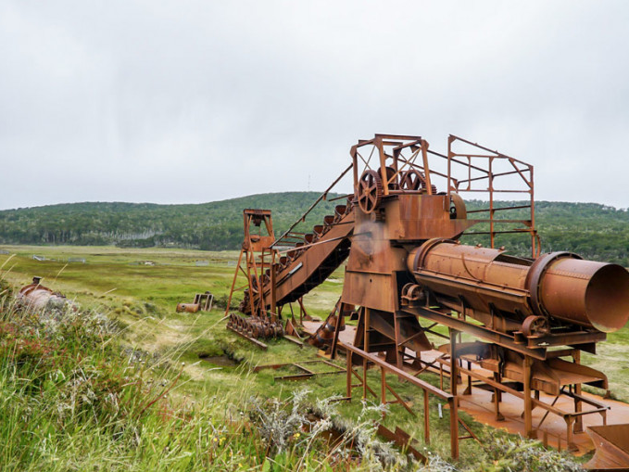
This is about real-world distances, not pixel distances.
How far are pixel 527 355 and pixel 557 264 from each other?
6.29ft

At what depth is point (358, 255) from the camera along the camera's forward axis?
40.8 ft

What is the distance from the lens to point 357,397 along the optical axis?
428 inches

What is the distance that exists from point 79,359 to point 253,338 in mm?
13228

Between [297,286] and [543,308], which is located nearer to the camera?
[543,308]

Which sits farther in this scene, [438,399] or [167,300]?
[167,300]

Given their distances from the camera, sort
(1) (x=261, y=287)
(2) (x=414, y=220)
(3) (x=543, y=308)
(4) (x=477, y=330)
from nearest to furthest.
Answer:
(3) (x=543, y=308) → (4) (x=477, y=330) → (2) (x=414, y=220) → (1) (x=261, y=287)

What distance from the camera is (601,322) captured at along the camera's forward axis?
702 cm

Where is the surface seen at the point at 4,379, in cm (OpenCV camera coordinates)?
(-216, 100, 310)

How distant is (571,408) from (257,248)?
45.1 feet

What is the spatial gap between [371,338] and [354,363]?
1591mm

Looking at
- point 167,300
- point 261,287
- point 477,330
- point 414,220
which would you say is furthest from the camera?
point 167,300

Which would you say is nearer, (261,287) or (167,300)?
(261,287)

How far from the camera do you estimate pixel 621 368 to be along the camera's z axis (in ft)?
43.5

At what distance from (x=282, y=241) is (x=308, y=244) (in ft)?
8.77

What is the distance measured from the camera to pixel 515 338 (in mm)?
7796

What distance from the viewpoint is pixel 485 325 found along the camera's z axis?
8682 mm

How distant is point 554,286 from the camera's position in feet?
23.1

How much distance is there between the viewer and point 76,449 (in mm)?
2803

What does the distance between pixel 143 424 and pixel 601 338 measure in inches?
308

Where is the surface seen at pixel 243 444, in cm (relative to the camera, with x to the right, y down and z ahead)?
(-65, 191, 403)

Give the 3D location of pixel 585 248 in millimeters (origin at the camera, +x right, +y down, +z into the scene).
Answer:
(38754, 1858, 61777)

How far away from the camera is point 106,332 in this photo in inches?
196
